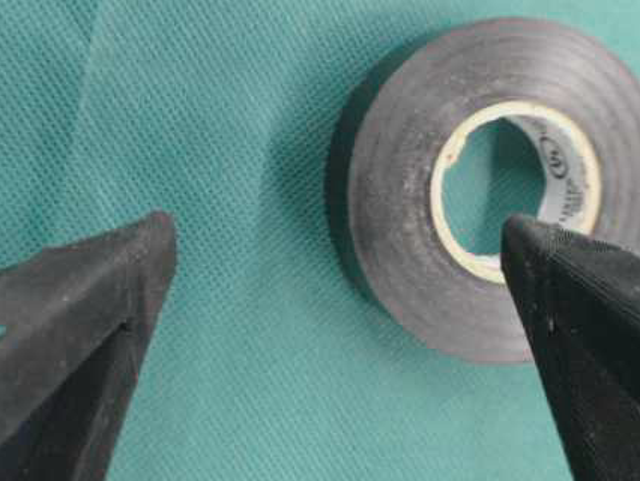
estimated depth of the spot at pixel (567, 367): 14.3 centimetres.
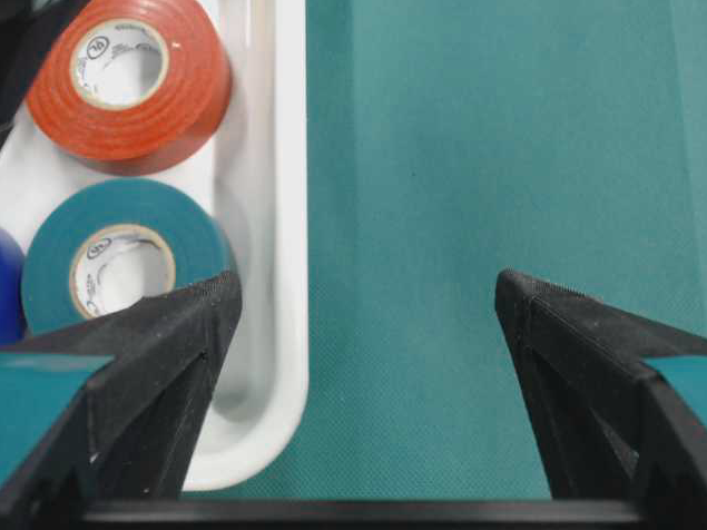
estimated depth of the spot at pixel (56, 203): 26.6 centimetres.
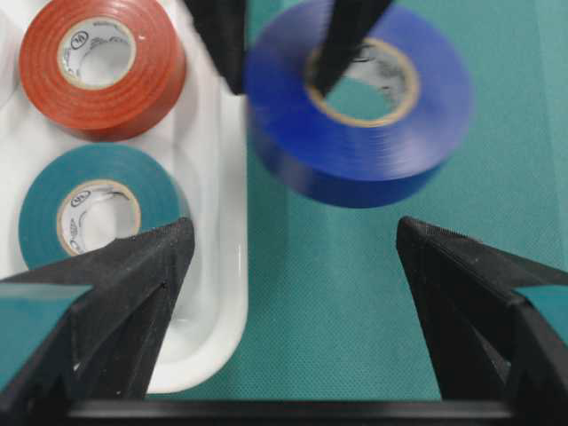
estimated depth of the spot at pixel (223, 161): 22.1 centimetres.
